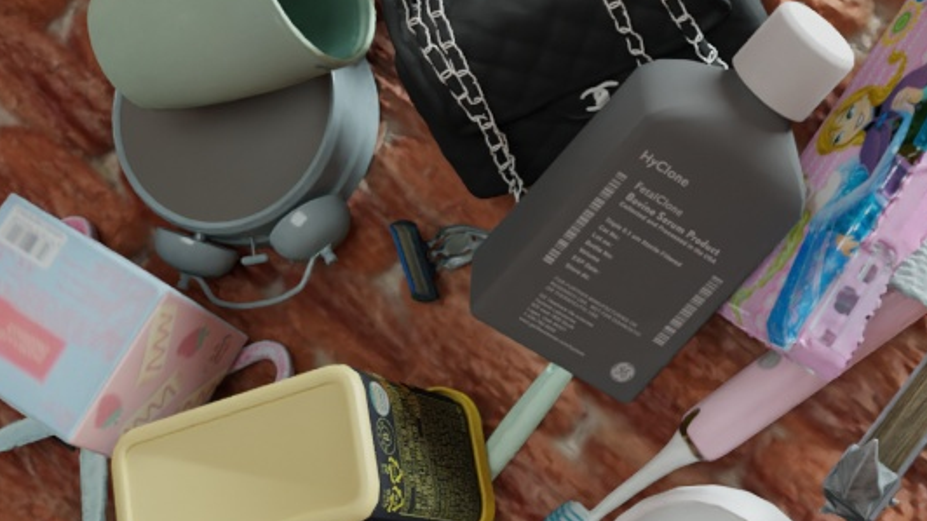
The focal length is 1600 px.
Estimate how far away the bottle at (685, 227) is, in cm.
63.6
